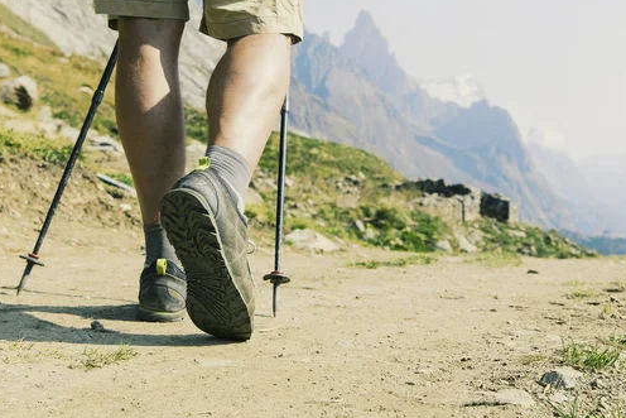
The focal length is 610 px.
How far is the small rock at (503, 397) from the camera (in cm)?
172.3
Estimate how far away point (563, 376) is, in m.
1.870
